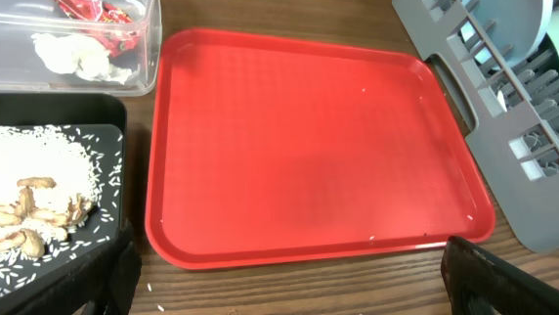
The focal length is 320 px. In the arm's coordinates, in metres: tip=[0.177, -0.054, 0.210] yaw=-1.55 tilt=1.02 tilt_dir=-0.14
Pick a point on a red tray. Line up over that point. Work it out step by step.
Red tray: pixel (313, 167)
Spot straight below the gripper: (223, 304)
Error right in the image ≈ 0.086 m
Error up in the image ≈ 0.145 m
Image right, in the arm's axes = (cos(yaw), sin(yaw)) = (cos(-1.55), sin(-1.55)) = (0.021, -1.000)
Image up, in the arm's axes = (-sin(yaw), cos(yaw)) = (1.000, 0.021)
Move = error right * image right + error up * image up = 0.086 * (0.021, -1.000) + 0.145 * (1.000, 0.021) = (0.147, -0.083) m
Goal = tip + move = (0.177, -0.054) + (0.147, -0.083) = (0.324, -0.137) m
Distance to move = sqrt(0.147^2 + (-0.083)^2) = 0.169 m
Lined up already (within 0.02 m)? 0.169 >= 0.02, so no
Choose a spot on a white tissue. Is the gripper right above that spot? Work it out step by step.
White tissue: pixel (73, 54)
Spot straight below the gripper: (223, 304)
Error right in the image ≈ -0.177 m
Error up in the image ≈ 0.211 m
Image right, in the arm's axes = (cos(yaw), sin(yaw)) = (cos(-1.55), sin(-1.55)) = (0.021, -1.000)
Image up, in the arm's axes = (-sin(yaw), cos(yaw)) = (1.000, 0.021)
Move = error right * image right + error up * image up = -0.177 * (0.021, -1.000) + 0.211 * (1.000, 0.021) = (0.207, 0.181) m
Goal = tip + move = (0.177, -0.054) + (0.207, 0.181) = (0.384, 0.127) m
Distance to move = sqrt(0.207^2 + 0.181^2) = 0.275 m
Lined up (within 0.02 m)? 0.275 >= 0.02, so no
